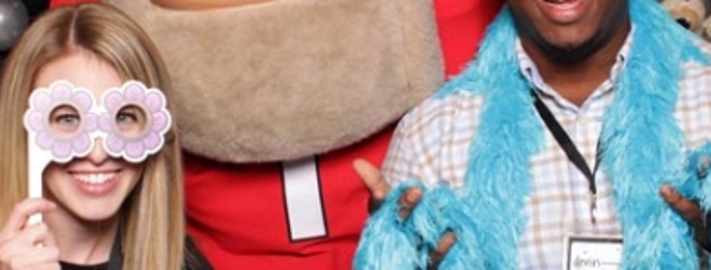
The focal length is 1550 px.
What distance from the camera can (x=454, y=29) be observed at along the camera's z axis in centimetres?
233

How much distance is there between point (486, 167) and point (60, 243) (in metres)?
0.56

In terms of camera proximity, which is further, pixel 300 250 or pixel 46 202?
pixel 300 250

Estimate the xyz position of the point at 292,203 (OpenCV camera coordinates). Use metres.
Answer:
(-0.09, 0.10, 2.29)

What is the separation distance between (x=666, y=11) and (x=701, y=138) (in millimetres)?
245

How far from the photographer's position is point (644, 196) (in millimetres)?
1912

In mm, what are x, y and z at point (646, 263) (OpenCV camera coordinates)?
(351, 155, 1868)

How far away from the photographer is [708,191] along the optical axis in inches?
71.2

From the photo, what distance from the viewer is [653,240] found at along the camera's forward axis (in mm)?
1871

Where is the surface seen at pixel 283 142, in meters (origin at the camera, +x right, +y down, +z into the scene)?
(-0.10, 0.01, 2.20)

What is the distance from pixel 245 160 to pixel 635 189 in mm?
593

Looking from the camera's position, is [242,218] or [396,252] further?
[242,218]

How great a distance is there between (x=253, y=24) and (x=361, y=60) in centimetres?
16

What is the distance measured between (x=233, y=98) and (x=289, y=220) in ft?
0.75

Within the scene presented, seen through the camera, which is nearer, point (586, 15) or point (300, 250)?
point (586, 15)

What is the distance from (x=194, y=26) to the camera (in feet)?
7.02

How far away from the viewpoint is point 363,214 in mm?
2323

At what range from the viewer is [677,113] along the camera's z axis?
6.55ft

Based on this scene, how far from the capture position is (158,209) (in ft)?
6.60

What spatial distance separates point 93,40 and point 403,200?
0.45m

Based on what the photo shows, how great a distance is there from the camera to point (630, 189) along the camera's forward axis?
1.93 meters
